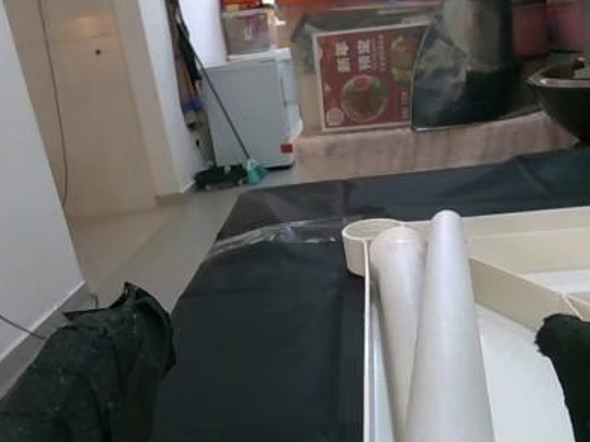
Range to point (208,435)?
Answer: 0.330 m
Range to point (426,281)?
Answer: 0.375 m
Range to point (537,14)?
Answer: 1.188 m
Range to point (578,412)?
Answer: 0.091 m
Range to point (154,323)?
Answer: 0.100 m
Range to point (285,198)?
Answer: 0.791 m
